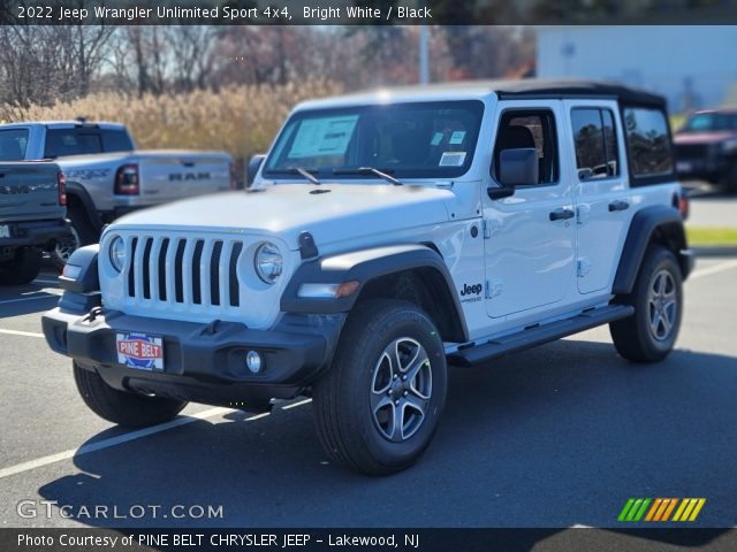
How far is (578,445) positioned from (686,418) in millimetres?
991

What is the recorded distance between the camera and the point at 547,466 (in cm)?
512

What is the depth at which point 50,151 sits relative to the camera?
987 centimetres

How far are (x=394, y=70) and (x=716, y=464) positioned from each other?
24187mm

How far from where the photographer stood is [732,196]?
80.6 ft

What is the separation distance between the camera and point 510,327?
235 inches

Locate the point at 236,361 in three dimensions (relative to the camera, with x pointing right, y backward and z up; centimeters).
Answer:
(-62, -450, -40)

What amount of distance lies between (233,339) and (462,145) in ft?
7.00

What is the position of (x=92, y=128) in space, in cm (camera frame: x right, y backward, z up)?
(-330, -1156, 177)

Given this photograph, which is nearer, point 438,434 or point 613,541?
point 613,541

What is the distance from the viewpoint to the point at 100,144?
11945 millimetres

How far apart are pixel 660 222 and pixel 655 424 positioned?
205 centimetres

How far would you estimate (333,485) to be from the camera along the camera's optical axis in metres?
4.82

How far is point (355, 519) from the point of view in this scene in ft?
14.4

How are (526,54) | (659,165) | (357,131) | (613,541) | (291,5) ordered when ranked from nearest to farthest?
(613,541)
(357,131)
(659,165)
(291,5)
(526,54)

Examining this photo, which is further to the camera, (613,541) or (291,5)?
(291,5)

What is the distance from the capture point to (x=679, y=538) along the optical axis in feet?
14.0

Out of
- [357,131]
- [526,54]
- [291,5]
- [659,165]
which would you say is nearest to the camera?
[357,131]

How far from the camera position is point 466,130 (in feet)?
19.3

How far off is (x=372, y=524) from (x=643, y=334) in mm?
3723

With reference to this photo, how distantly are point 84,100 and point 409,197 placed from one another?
5.02 metres

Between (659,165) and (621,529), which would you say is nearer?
(621,529)

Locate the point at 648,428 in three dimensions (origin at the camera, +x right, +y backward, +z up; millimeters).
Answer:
(1692, -5824, -921)
